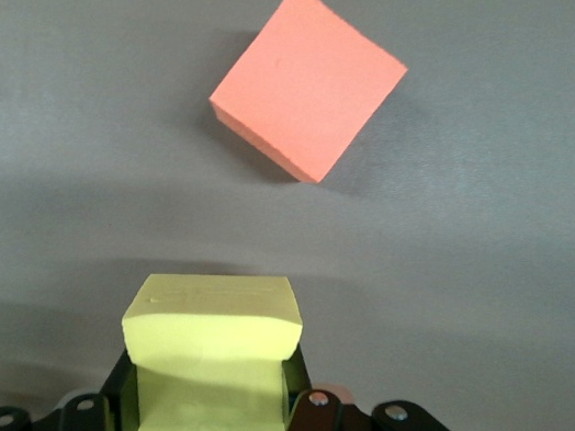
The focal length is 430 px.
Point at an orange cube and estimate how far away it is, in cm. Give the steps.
Pixel: (307, 84)
Edge pixels: (250, 45), (359, 128)
Span in pixels = √((359 − 250)² + (128 − 45)²) = 137 px
Physical span ≈ 5.8 cm
Distance from the camera = focal length × physical span ÷ span in pixels = 430 × 5.8 ÷ 137 = 18.2 cm
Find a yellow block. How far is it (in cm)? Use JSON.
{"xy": [210, 338], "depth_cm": 14.0}
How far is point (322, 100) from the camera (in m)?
0.178
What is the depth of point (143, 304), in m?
0.149
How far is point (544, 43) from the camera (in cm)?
23.7
